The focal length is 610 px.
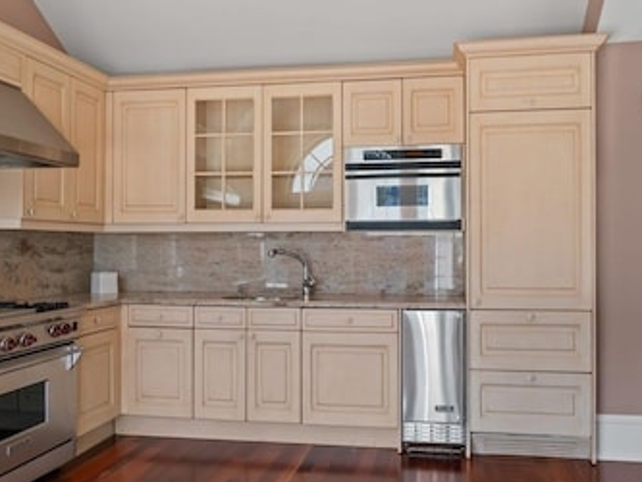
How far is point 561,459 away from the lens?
3.47 meters

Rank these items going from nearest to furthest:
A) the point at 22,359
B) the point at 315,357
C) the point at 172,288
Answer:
the point at 22,359
the point at 315,357
the point at 172,288

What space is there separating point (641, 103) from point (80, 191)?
3.49 metres

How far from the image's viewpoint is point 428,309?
359cm

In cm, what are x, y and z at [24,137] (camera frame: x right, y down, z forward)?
(-143, -50, 307)

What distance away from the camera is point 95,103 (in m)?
4.20

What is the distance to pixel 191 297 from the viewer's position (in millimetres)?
4183

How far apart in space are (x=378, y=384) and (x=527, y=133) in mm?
1716

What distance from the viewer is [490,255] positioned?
3.54 m

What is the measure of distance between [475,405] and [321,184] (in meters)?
1.70

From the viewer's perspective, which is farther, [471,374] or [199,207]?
[199,207]

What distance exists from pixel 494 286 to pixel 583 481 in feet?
3.72

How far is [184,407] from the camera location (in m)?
3.93

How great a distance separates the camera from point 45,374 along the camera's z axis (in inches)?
128

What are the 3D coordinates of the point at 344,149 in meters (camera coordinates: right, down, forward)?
(0.16, -0.59, 3.95)

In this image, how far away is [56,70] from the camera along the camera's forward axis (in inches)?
149

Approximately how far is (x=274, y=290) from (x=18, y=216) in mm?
1690

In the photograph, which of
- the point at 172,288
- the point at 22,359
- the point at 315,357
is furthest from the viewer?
the point at 172,288

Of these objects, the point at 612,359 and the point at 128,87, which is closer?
the point at 612,359

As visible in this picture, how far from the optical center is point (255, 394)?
12.5 ft

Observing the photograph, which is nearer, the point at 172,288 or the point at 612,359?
the point at 612,359

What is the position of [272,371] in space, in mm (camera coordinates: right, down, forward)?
(-287, 801, 3799)

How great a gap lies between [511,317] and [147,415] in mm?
2366
